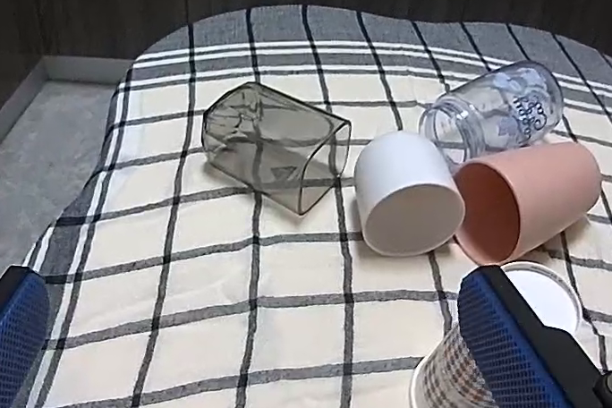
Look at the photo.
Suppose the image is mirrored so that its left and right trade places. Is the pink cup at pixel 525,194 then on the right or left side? Left
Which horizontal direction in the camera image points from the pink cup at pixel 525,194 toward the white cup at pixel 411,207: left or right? Left
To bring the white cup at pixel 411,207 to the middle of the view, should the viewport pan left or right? Right
